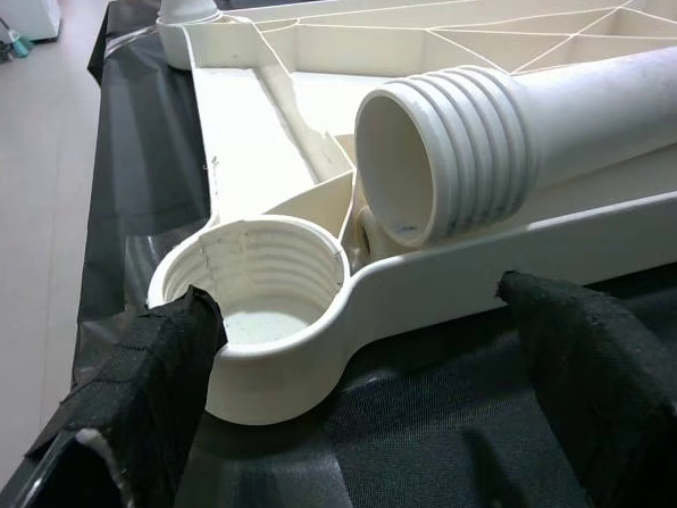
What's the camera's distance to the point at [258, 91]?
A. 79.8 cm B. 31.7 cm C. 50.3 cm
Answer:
B.
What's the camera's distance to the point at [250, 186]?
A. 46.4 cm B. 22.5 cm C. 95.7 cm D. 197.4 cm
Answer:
B.
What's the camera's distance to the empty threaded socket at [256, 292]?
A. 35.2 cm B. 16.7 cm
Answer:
B.
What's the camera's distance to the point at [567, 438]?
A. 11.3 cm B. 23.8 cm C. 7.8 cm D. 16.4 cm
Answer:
C.
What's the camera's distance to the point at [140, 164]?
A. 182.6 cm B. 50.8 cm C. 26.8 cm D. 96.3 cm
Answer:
C.
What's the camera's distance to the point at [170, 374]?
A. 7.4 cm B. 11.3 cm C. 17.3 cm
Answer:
A.
